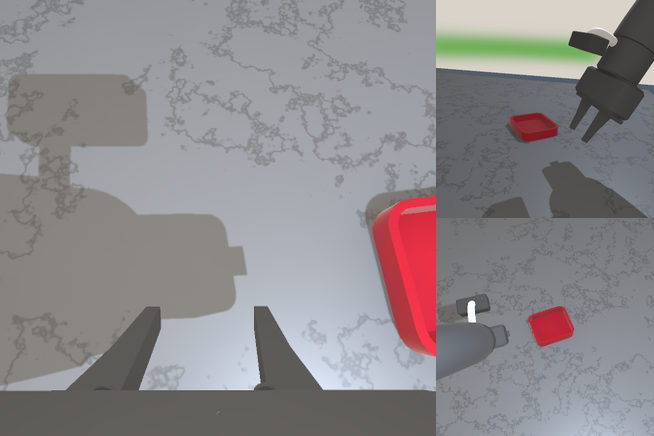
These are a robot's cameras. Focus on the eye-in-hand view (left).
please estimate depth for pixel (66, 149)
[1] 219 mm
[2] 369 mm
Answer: 1
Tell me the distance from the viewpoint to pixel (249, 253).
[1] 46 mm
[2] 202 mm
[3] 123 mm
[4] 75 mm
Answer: 2
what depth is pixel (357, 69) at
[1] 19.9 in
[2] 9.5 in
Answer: 2
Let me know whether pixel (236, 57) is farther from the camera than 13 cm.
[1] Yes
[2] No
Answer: 1
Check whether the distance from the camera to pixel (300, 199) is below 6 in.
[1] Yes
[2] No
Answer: 2
